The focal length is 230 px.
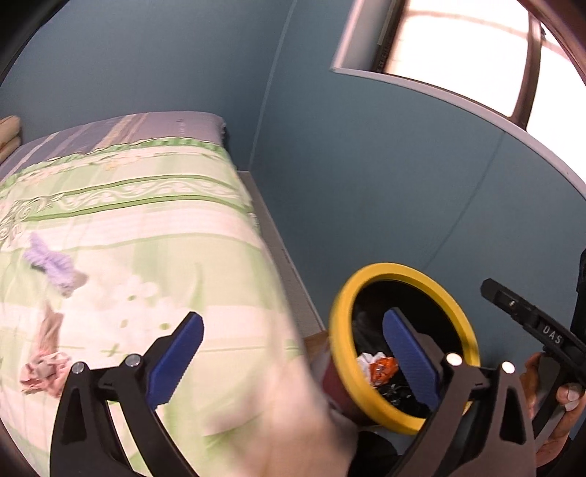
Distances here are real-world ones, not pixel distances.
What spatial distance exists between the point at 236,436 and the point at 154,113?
5.296 feet

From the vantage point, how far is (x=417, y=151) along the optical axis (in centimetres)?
42.5

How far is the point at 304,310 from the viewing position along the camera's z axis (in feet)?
2.954

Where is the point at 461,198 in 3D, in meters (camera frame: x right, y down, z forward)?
(0.333, -0.101, 0.344)

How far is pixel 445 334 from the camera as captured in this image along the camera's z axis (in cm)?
31.8

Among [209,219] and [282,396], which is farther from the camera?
[209,219]

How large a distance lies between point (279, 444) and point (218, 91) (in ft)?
5.481

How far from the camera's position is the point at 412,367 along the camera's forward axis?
0.248 feet

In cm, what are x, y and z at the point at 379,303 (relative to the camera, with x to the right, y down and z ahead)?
(15.5, 9.7, 37.5)

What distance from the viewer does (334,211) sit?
0.748 meters

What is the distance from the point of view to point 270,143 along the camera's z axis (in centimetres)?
126.8

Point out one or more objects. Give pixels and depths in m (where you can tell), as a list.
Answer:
- lilac scrap [55,267]
- green floral bed [146,228]: 0.298 m

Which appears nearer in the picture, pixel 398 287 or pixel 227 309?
pixel 227 309

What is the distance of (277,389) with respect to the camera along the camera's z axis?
196 mm

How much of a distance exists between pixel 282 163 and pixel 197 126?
48.2 cm

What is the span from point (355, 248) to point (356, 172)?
231 mm

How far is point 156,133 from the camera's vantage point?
0.746 metres

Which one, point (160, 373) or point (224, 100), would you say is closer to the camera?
point (160, 373)
